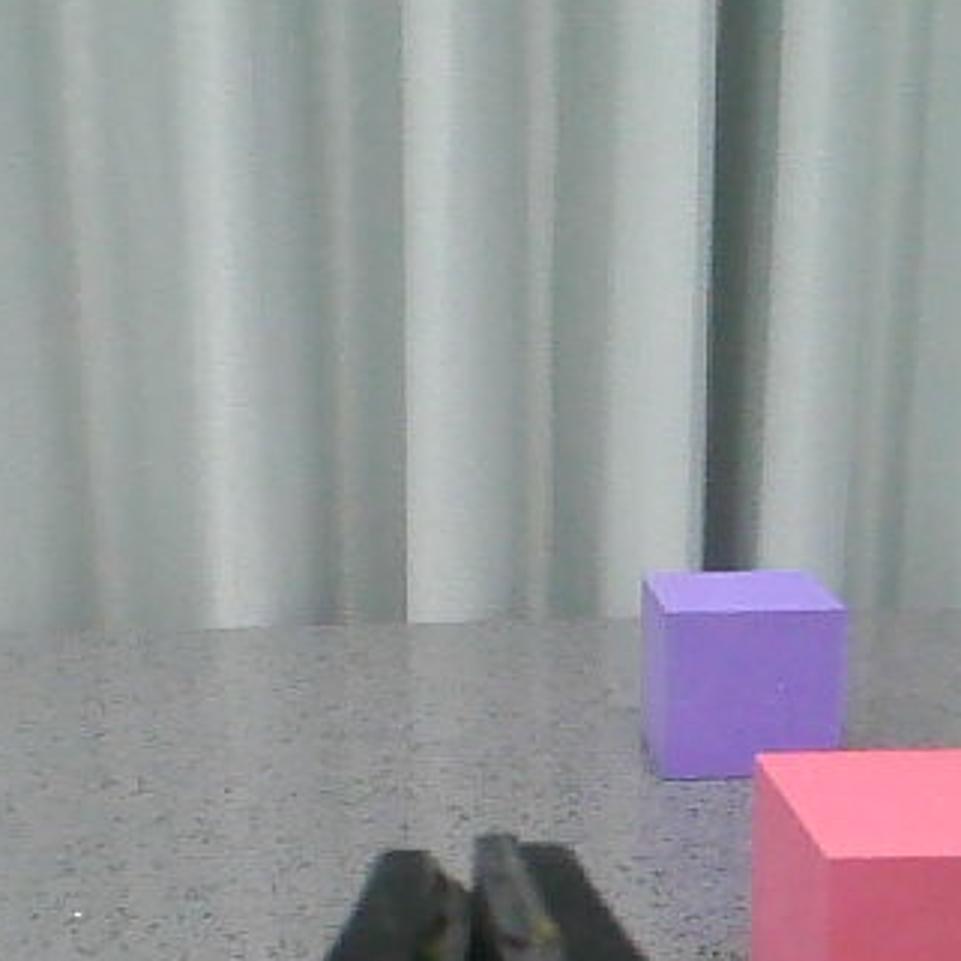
(1) With view-space z negative in front of the camera, would the pinkish-red block @ <932, 887> or the purple cube @ <740, 645> have a z of greater magnitude? Answer the purple cube @ <740, 645> or the pinkish-red block @ <932, 887>. Return JSON.
Solution: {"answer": "the purple cube"}
(2) With scissors working up from the picture's bottom, which of the pinkish-red block @ <932, 887> or the purple cube @ <740, 645> do they reach first? Return JSON.
Solution: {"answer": "the pinkish-red block"}
(3) Rebuilding this photo as paper cutout layers, should the pinkish-red block @ <932, 887> be placed behind the purple cube @ <740, 645>? Return JSON.
Solution: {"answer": "no"}
